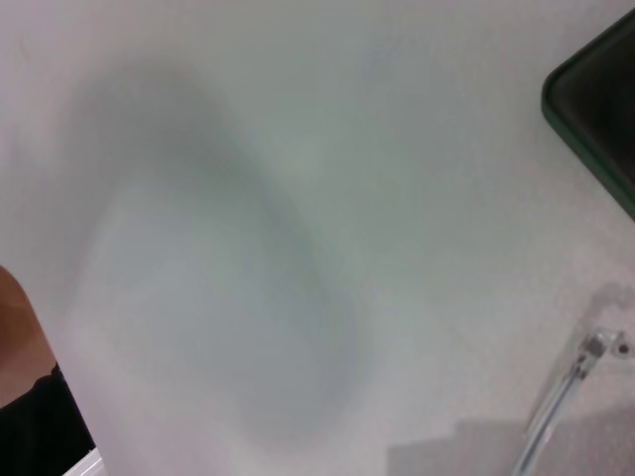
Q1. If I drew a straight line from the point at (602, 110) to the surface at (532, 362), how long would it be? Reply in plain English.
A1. ~84 mm

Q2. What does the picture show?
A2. A mostly bare, pale surface with soft shadows, a dark object with a rounded corner at the upper right, a thin clear item at the lower right, and something brown and black at the left edge.

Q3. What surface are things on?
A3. A plain whitish surface

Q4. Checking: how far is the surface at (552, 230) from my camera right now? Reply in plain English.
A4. Roughly 201 mm from the viewpoint.

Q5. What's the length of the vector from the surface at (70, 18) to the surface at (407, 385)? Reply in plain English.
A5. About 219 mm apart.

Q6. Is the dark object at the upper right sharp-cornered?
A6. No, its visible corner is rounded.

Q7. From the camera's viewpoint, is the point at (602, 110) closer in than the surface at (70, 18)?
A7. Yes

